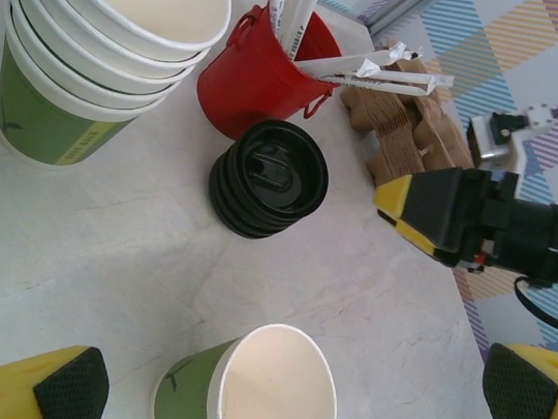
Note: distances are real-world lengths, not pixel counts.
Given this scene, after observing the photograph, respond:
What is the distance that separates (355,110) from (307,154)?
9.53 inches

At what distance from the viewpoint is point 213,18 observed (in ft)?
0.667

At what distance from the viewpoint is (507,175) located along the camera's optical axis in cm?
27.6

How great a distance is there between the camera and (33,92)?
214mm

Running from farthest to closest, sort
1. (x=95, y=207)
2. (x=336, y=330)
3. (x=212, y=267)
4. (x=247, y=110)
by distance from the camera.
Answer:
1. (x=336, y=330)
2. (x=247, y=110)
3. (x=212, y=267)
4. (x=95, y=207)

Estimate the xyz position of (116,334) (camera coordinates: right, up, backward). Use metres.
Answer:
(-0.114, -0.088, -0.286)

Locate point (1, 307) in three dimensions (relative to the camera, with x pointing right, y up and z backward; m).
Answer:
(-0.168, -0.059, -0.248)

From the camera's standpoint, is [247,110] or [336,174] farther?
[336,174]

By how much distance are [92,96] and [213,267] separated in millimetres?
189

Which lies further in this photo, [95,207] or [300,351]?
[95,207]

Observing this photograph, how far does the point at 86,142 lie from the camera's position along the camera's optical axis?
0.836ft

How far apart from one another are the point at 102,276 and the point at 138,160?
10.2 centimetres

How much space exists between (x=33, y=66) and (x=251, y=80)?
19.5 cm

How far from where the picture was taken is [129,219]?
12.62 inches

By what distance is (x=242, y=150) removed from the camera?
0.335 meters

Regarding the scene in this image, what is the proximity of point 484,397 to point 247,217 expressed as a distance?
502 millimetres

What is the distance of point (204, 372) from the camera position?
23.4 cm

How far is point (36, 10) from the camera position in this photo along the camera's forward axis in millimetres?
175

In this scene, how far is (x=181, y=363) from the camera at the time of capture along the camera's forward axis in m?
0.290

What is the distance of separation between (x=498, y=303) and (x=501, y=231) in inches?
19.30

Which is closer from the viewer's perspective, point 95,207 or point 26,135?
point 26,135

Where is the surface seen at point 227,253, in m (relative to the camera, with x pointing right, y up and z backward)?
(-0.046, -0.041, -0.372)

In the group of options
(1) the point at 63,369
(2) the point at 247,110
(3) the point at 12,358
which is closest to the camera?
(1) the point at 63,369
